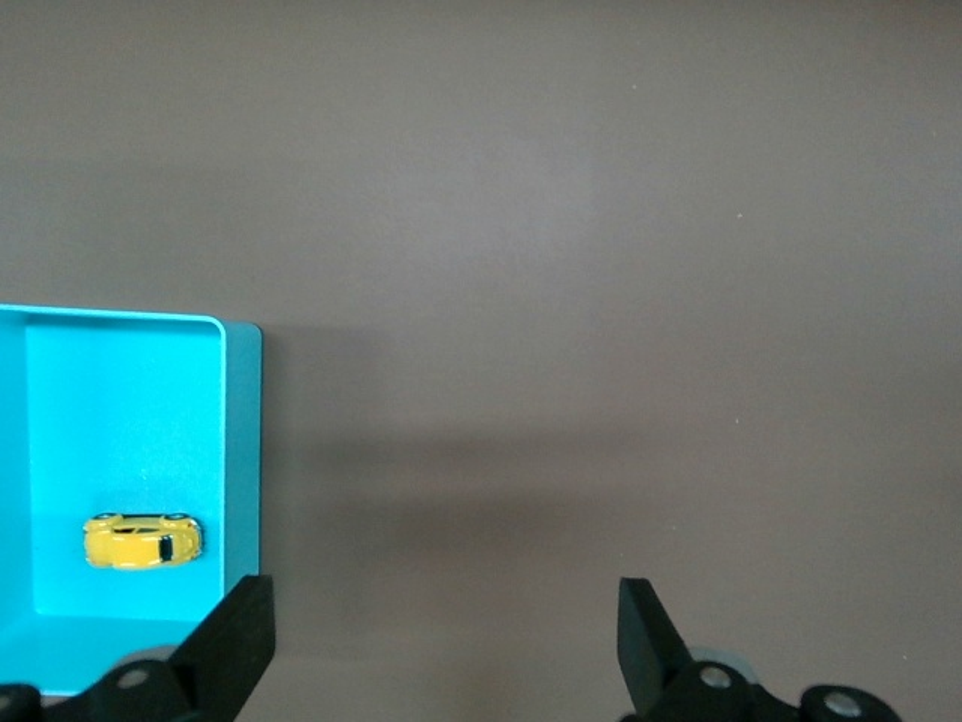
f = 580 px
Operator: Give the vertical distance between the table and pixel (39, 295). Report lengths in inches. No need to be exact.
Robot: 0 inches.
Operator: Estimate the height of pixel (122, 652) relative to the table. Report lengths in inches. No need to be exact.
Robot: 2 inches.
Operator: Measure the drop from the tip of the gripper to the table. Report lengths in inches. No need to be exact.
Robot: 16 inches.
